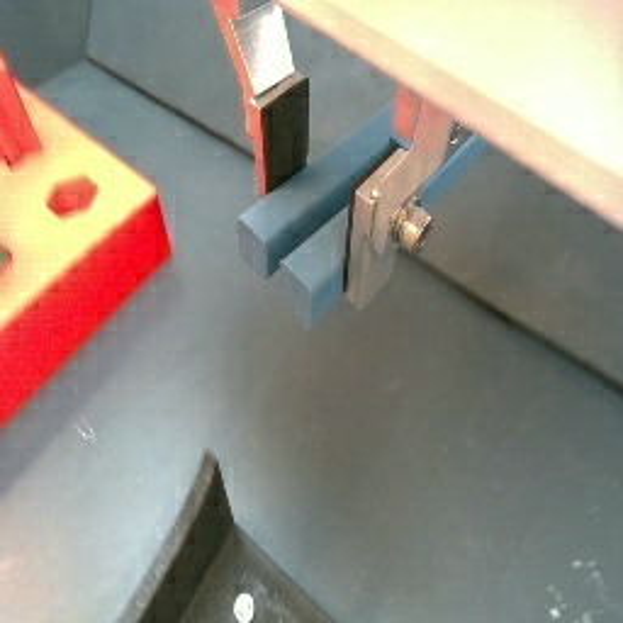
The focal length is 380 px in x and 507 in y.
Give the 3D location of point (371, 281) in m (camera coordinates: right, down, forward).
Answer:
(0.022, -0.008, 0.127)

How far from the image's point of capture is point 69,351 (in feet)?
0.862

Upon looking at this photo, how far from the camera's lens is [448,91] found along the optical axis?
6.7 centimetres

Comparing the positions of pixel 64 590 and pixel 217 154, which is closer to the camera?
pixel 64 590

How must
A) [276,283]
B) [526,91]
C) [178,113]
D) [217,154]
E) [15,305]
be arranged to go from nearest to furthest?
1. [526,91]
2. [15,305]
3. [276,283]
4. [217,154]
5. [178,113]

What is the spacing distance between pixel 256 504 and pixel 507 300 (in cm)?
21.5

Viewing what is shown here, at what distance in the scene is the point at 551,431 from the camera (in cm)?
25.3

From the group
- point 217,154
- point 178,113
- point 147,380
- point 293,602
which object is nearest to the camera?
point 293,602

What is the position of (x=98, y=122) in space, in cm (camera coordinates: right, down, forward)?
(-21.9, -15.1, 40.1)

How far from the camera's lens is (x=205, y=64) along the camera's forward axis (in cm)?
38.9

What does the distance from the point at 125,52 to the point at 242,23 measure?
1.304ft

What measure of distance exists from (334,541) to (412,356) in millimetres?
114

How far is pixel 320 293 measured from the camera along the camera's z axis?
124 mm

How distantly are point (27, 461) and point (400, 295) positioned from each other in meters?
0.268

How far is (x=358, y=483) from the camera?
0.232m

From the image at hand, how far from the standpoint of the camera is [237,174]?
36.9cm

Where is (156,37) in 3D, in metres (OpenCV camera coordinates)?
(-0.162, -0.226, 0.414)

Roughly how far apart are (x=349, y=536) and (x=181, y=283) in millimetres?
188

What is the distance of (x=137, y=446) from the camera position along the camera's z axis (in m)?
0.237

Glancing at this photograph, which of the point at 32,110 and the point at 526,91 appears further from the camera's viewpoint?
the point at 32,110

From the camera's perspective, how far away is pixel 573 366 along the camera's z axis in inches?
10.92

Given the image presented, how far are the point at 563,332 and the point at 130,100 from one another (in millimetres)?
454

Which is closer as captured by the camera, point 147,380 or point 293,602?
point 293,602
